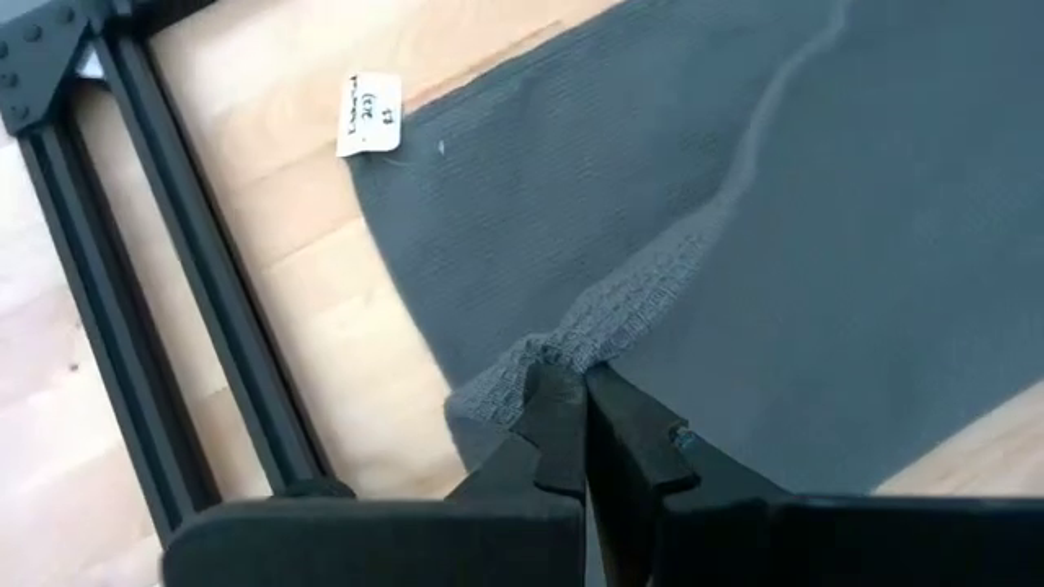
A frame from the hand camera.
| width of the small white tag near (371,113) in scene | 3.4 centimetres. |
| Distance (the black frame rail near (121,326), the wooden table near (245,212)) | 8.0 centimetres. |
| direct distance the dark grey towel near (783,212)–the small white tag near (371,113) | 21.7 centimetres. |
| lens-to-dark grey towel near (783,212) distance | 25.4 centimetres. |
